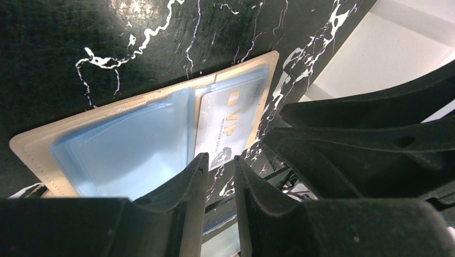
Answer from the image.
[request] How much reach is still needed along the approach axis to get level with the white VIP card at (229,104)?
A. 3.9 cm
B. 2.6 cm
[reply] A.
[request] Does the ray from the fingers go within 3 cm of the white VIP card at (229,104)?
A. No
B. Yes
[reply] B.
